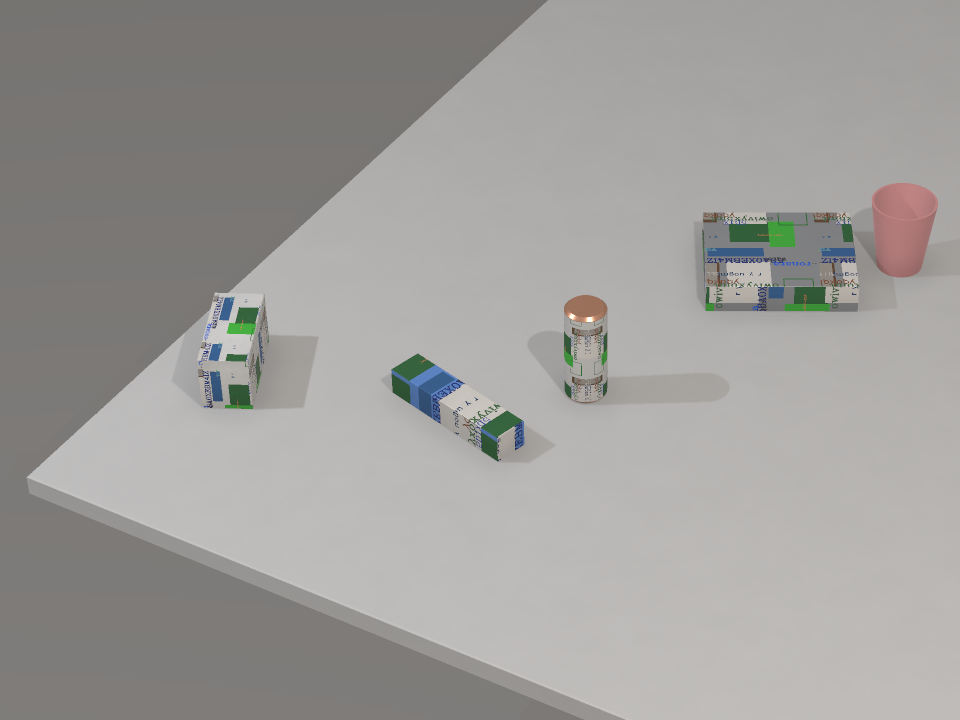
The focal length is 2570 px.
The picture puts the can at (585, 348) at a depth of ten feet.
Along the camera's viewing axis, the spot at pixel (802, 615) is nine feet out.
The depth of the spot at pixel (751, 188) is twelve feet.
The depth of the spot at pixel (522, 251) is eleven feet.
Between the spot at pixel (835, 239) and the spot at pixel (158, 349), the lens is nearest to the spot at pixel (835, 239).
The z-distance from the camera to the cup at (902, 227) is eleven feet.
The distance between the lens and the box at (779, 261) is eleven feet.
